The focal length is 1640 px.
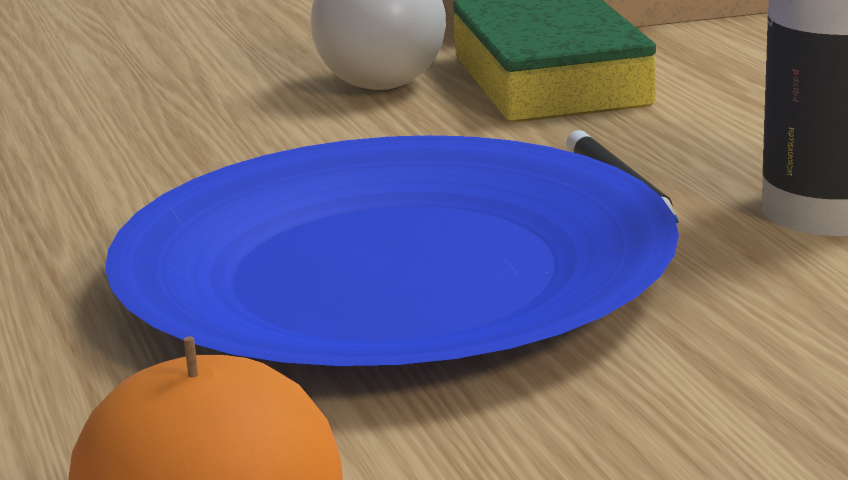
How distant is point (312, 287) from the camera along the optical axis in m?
0.598

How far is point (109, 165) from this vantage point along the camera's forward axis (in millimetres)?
738

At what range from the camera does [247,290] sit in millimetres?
599

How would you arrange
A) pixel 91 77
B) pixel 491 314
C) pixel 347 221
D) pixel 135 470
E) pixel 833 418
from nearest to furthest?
pixel 135 470
pixel 833 418
pixel 491 314
pixel 347 221
pixel 91 77

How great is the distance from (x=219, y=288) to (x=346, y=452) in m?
0.121

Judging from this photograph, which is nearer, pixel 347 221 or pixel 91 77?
pixel 347 221

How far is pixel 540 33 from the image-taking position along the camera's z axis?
2.577 feet

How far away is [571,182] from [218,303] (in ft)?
0.513

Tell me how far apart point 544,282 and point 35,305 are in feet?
0.615

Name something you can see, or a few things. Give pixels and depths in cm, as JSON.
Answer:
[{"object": "plate", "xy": [392, 250], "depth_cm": 62.5}]

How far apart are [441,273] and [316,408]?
0.616 ft

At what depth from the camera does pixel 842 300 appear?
0.575 metres

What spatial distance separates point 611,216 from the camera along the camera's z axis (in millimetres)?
622

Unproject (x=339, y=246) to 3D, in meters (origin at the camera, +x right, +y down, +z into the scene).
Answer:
(-0.033, 0.002, 0.631)

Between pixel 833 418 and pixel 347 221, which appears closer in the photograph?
pixel 833 418

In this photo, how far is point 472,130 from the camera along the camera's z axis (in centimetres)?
75.6

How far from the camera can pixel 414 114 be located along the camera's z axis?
78.1 cm

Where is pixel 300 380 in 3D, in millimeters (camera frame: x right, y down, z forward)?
(-41, 46, 541)
